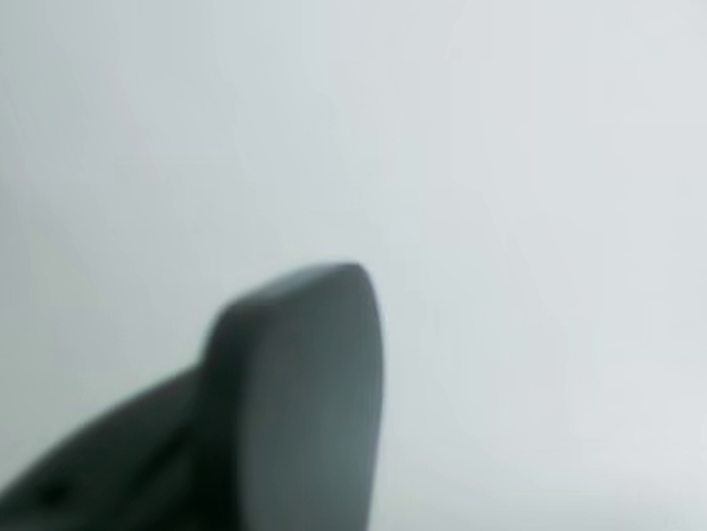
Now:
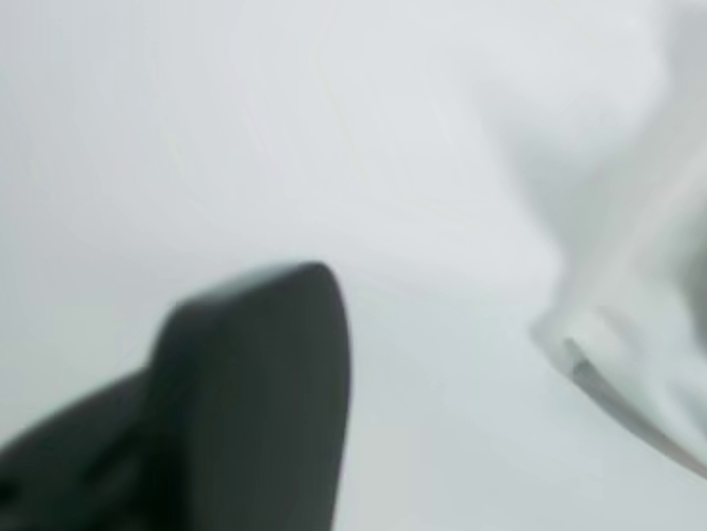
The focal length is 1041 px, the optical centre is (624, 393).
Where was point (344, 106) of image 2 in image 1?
out of view
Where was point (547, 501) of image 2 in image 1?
[521, 392]
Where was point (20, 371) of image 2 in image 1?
out of view
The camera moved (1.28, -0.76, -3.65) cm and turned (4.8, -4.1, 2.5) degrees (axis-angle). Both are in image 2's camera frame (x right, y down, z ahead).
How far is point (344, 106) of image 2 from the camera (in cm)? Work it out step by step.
In image 1: out of view, so can't triangulate
Estimated depth: about 25.0 cm
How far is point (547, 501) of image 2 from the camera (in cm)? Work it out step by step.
In image 1: (521, 392)
Lens distortion: small
Corrected for the turn = (521, 392) rotated by (-4.8, 4.1, -2.5) degrees = (598, 482)
Shift in x = 598 - 547 = 51 px
Pixels from centre = 598 - 624 = -26 px
Depth = (focal length * move right - pixels from centre * move ahead) / shift = (1041 * 1.28 - (-26) * (-3.65)) / 51 = (1332.48 - 94.9) / 51 = 1237.58 / 51 = 24.3 cm
